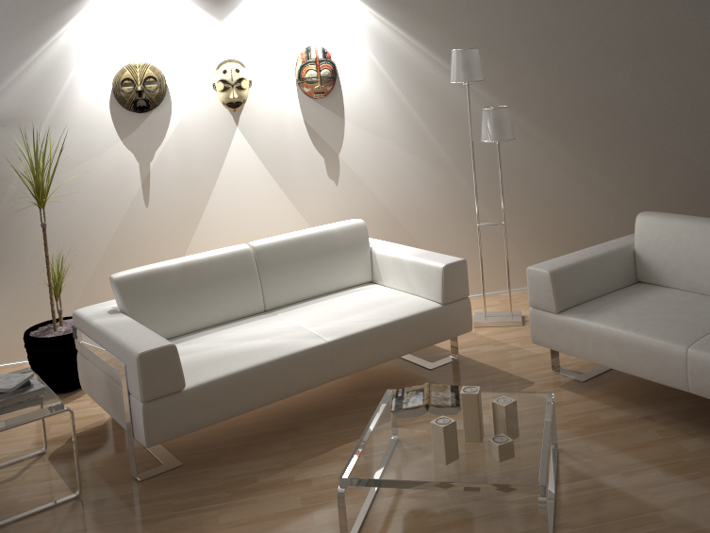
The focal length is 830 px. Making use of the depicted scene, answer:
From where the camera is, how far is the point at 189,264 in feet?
13.9

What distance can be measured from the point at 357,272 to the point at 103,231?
163 centimetres

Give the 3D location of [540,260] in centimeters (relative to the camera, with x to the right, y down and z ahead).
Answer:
(127, -4, 569)

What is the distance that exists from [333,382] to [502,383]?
87cm

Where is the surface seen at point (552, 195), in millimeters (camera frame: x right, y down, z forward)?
(1342, -473, 5599)

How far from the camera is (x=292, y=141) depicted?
5.22 meters

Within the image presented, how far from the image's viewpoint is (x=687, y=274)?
4.06 metres

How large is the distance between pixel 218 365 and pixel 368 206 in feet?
6.41

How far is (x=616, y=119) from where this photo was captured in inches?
218

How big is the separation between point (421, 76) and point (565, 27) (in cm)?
105

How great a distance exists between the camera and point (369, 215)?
5.42 metres

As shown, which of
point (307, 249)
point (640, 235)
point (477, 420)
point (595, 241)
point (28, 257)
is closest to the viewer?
point (477, 420)

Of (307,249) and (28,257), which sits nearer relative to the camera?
(307,249)

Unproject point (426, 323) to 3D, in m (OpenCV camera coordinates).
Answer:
(0.36, 0.28, 4.26)

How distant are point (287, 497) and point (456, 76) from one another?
249cm

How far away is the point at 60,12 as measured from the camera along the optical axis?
481cm

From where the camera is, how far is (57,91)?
492 cm

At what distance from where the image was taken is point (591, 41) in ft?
17.7

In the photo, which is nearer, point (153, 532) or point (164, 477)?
point (153, 532)

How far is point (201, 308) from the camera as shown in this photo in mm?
4229

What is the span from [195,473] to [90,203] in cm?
209

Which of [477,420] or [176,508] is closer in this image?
[477,420]

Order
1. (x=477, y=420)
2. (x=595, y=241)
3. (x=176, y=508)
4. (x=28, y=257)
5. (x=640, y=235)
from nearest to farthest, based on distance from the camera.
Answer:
(x=477, y=420) < (x=176, y=508) < (x=640, y=235) < (x=28, y=257) < (x=595, y=241)
